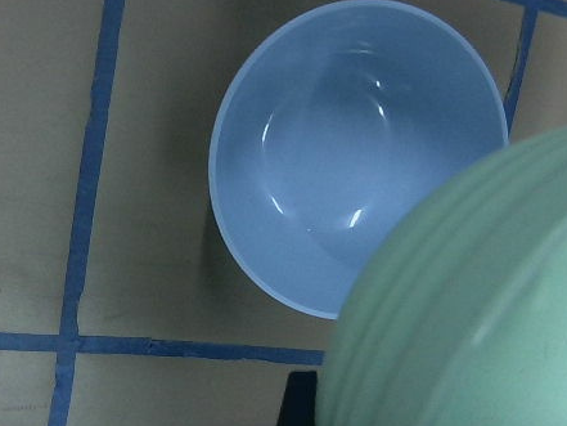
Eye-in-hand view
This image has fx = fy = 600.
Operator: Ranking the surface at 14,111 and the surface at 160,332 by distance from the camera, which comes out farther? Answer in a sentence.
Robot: Ranking the surface at 14,111 and the surface at 160,332 by depth, the farther comes out as the surface at 160,332.
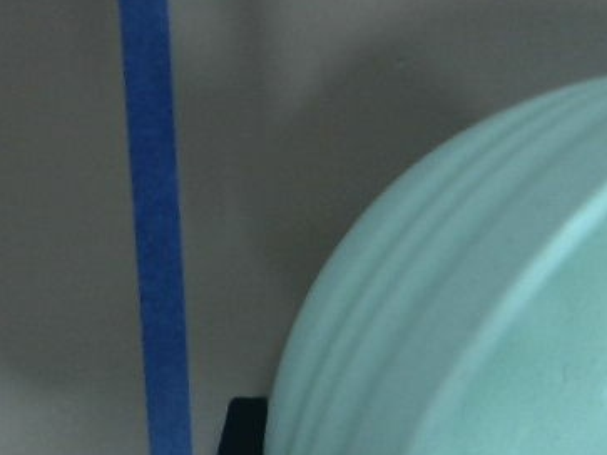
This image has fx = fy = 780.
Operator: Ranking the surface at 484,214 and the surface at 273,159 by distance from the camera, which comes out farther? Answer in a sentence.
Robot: Ranking the surface at 484,214 and the surface at 273,159 by depth, the farther comes out as the surface at 273,159.
